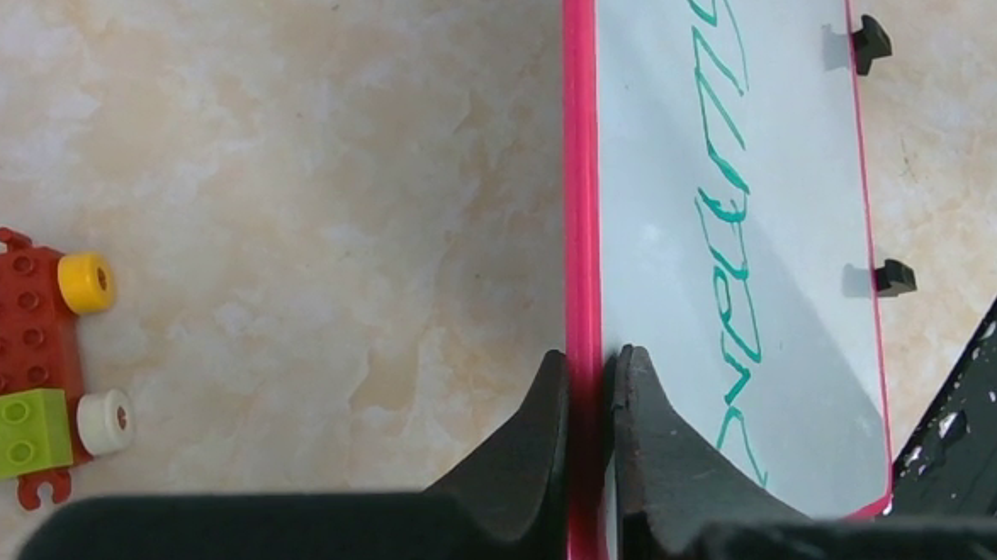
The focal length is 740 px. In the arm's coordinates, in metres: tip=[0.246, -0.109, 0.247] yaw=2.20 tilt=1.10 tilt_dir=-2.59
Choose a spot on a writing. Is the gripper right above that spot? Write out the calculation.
Writing: pixel (724, 204)
Going straight down, the gripper lands at: (521, 411)
Gap right in the picture ≈ 0.044 m
Gap up in the picture ≈ 0.051 m
Picture right, in the arm's axes = (cos(yaw), sin(yaw)) = (cos(2.20), sin(2.20)) = (-0.589, 0.808)
Picture up, in the arm's axes = (-sin(yaw), cos(yaw)) = (-0.808, -0.589)
Move = gap right * picture right + gap up * picture up = 0.044 * (-0.589, 0.808) + 0.051 * (-0.808, -0.589) = (-0.067, 0.006) m
Goal = tip + move = (0.246, -0.109) + (-0.067, 0.006) = (0.179, -0.103) m
Distance to move = sqrt((-0.067)^2 + 0.006^2) = 0.067 m
Lined up (within 0.02 m)? 0.067 >= 0.02, so no
